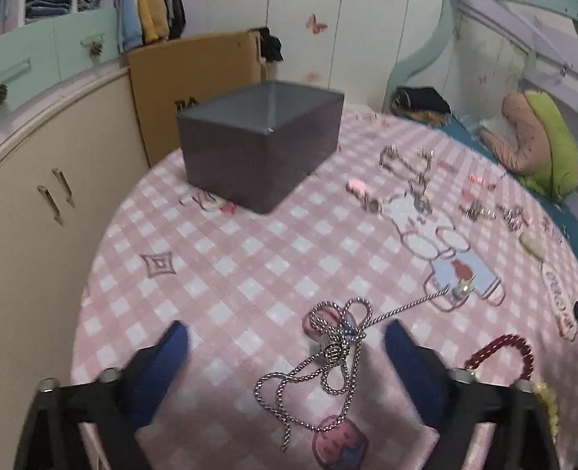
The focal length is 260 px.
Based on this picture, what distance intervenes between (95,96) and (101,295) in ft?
2.470

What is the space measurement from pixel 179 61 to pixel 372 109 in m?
1.268

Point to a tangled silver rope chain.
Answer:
(329, 348)

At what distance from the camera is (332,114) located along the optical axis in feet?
0.736

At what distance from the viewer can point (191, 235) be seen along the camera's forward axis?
0.178 metres

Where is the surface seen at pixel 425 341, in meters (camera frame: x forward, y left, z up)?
(0.128, -0.082, -0.062)

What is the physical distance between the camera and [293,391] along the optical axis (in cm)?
10.9

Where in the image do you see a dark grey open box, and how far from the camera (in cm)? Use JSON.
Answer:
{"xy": [262, 144], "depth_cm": 15.5}

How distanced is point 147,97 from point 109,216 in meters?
0.441

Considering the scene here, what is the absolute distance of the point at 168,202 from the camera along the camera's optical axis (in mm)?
203

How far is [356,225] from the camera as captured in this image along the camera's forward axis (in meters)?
0.193

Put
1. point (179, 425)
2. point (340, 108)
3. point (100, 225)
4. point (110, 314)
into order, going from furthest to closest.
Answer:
1. point (100, 225)
2. point (340, 108)
3. point (110, 314)
4. point (179, 425)

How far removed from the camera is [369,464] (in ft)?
0.266

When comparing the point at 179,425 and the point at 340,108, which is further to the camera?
the point at 340,108

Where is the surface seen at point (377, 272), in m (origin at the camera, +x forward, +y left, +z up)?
(0.164, -0.059, -0.024)

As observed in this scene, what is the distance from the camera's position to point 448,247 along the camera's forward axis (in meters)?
0.183

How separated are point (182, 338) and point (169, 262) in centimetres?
7.4

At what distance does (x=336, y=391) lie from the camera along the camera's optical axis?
0.109 m

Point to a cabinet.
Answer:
[17,223]

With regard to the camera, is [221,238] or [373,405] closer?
[373,405]

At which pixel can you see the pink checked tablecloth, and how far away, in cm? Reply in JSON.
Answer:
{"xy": [225, 265], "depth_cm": 16.2}
